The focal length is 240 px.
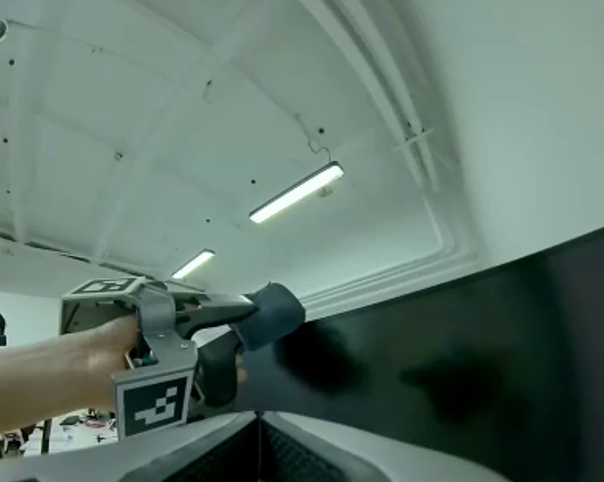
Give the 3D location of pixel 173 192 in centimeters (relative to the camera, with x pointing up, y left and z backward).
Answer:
(71.0, 166.8, -292.7)

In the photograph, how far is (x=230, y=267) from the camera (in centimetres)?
496.3

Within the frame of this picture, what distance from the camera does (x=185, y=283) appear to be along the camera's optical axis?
17.296 feet

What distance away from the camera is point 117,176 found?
96.30 inches

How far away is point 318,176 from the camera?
238.8 centimetres

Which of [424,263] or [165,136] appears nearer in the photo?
[165,136]

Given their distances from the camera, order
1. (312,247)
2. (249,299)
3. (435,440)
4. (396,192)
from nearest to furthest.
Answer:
(435,440)
(249,299)
(396,192)
(312,247)

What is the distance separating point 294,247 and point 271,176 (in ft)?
4.60

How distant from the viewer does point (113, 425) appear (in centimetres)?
105.2

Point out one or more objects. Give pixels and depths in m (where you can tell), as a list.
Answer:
- monitor [549,370]
- cloth [268,315]: 0.247 m

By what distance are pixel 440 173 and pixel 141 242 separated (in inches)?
179.35

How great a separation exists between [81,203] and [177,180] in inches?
58.52

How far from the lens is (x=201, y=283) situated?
17.793ft

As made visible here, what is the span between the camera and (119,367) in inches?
4.50

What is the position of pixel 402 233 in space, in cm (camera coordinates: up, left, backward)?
(13.1, -130.8, -312.2)

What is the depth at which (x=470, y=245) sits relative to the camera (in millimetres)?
2665

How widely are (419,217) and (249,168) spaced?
2.20m

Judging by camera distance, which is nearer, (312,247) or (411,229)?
(411,229)
